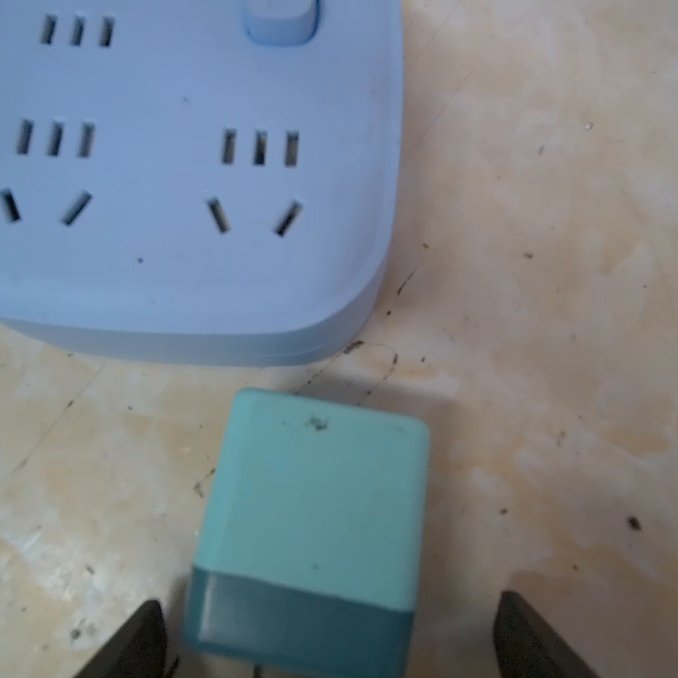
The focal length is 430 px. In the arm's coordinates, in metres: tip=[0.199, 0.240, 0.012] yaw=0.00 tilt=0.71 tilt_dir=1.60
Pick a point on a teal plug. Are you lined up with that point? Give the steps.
Teal plug: at (314, 512)
Going straight down, the gripper lands at: (322, 629)
Error right in the image ≈ -0.002 m
Error up in the image ≈ 0.023 m
Image right, in the arm's axes = (cos(yaw), sin(yaw)) = (cos(0.00), sin(0.00)) = (1.000, 0.000)
Image up, in the arm's axes = (-sin(yaw), cos(yaw)) = (0.000, 1.000)
Move = error right × image right + error up × image up = -0.002 × (1.000, 0.000) + 0.023 × (0.000, 1.000) = (-0.002, 0.023) m
Goal = tip + move = (0.199, 0.240) + (-0.002, 0.023) = (0.197, 0.263) m
Length of the move = √((-0.002)² + 0.023²) = 0.023 m
Lined up (within 0.02 m)? 0.023 ≥ 0.02, so no
